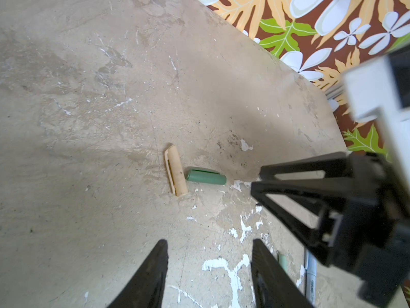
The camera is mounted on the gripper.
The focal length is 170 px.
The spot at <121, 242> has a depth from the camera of 16 centimeters.
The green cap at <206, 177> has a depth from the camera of 22 centimeters.
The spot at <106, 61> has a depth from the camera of 21 centimeters.
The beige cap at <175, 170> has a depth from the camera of 20 centimeters.
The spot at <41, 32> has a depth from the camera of 18 centimeters.
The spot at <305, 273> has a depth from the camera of 28 centimeters.
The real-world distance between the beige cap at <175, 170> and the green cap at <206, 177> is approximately 4 centimeters.
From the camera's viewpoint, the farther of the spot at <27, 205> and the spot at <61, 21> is the spot at <61, 21>.
